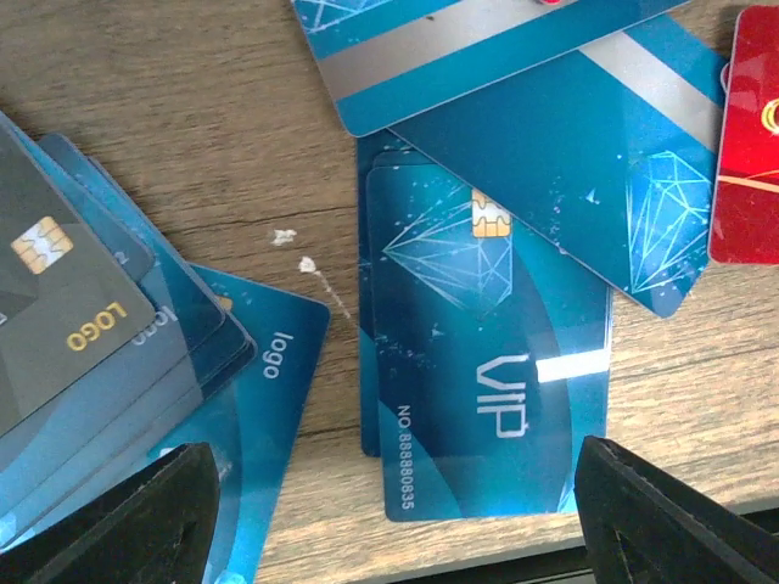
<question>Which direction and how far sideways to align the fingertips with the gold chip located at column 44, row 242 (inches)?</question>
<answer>Left: 3.0 in.</answer>
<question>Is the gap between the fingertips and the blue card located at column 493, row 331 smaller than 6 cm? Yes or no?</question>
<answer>Yes.</answer>
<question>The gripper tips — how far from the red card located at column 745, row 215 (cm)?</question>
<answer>9.4 cm.</answer>
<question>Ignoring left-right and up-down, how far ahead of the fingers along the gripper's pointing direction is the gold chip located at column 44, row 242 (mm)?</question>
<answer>26 mm.</answer>
